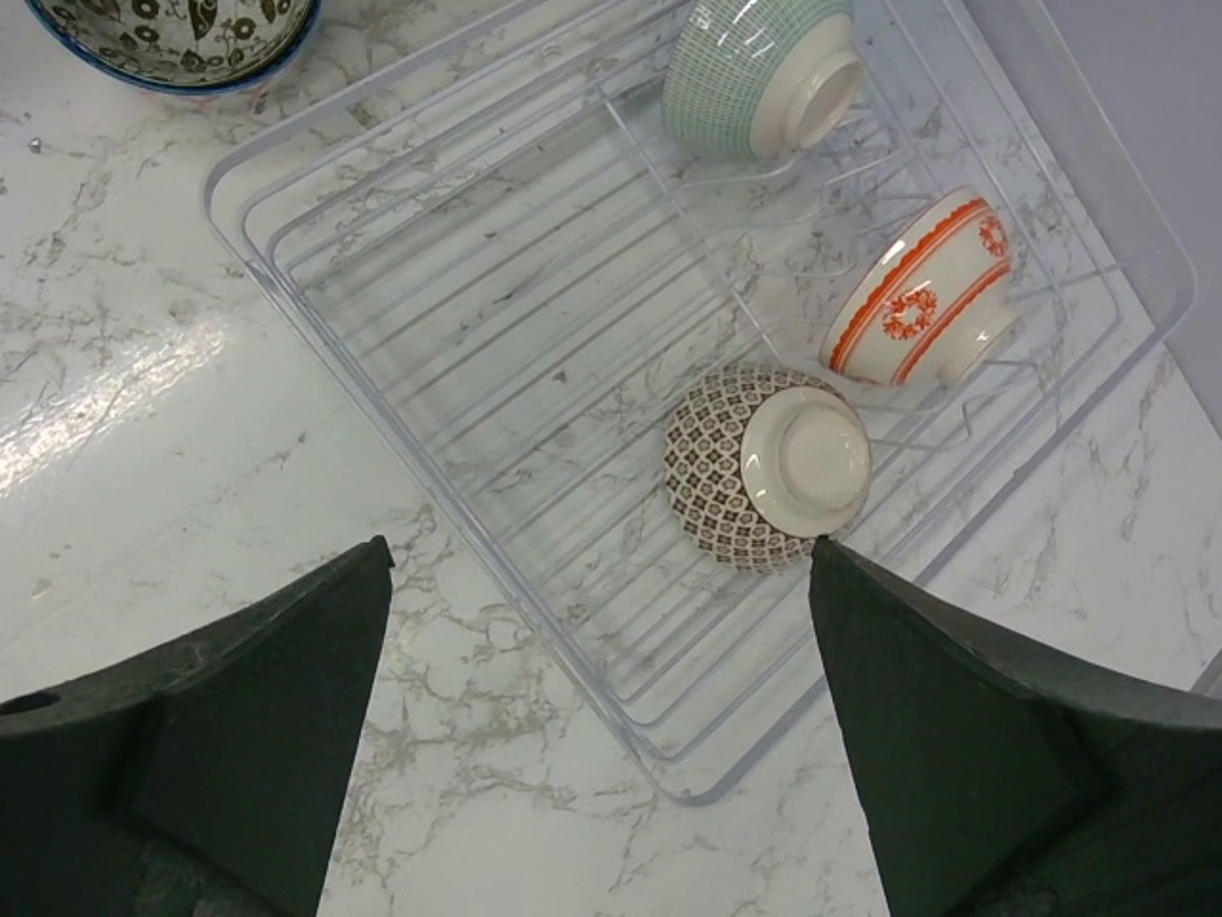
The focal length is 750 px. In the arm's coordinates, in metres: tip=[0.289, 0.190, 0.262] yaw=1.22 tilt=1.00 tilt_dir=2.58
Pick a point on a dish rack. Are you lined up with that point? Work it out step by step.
Dish rack: at (482, 228)
Going straight down, the gripper lands at: (451, 550)
Error right in the image ≈ 0.013 m
Error up in the image ≈ 0.171 m
Image right, in the arm's axes = (cos(yaw), sin(yaw)) = (cos(1.22), sin(1.22)) = (0.344, 0.939)
Image up, in the arm's axes = (-sin(yaw), cos(yaw)) = (-0.939, 0.344)
Move = error right × image right + error up × image up = 0.013 × (0.344, 0.939) + 0.171 × (-0.939, 0.344) = (-0.156, 0.071) m
Goal = tip + move = (0.289, 0.190) + (-0.156, 0.071) = (0.133, 0.261) m
Length of the move = √((-0.156)² + 0.071²) = 0.171 m
Lined up (within 0.02 m)? 0.171 ≥ 0.02, so no
